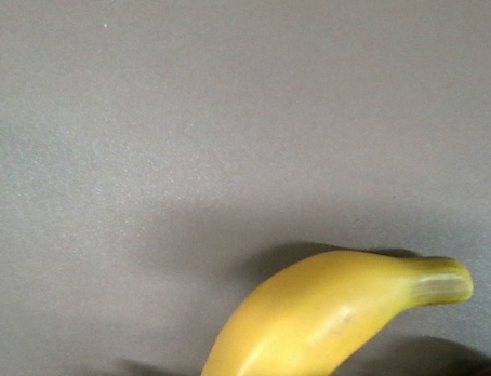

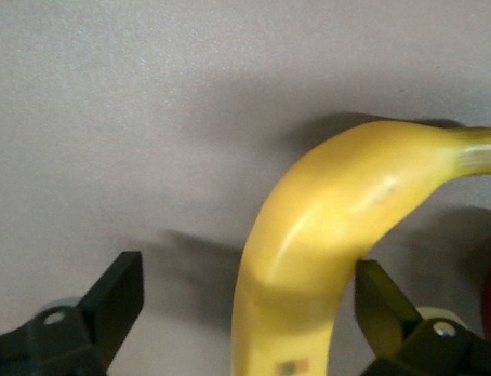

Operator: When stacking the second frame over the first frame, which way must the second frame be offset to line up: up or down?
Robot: down
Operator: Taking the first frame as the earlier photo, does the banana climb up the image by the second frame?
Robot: yes
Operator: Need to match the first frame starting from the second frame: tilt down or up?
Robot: up
